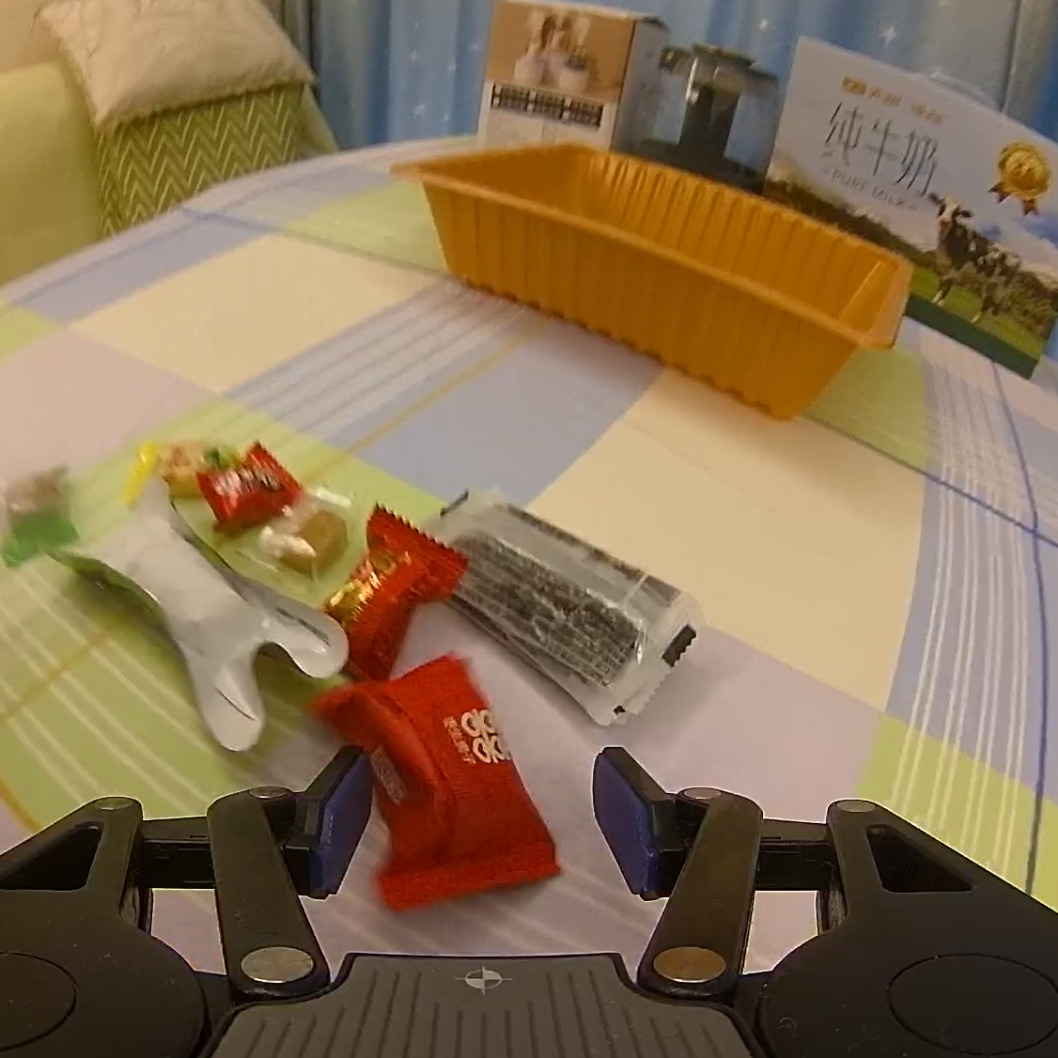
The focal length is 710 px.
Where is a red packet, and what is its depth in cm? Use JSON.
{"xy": [452, 781], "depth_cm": 14.4}
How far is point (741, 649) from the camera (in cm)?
21.7
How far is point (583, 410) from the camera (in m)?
0.304
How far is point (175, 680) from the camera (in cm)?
18.8
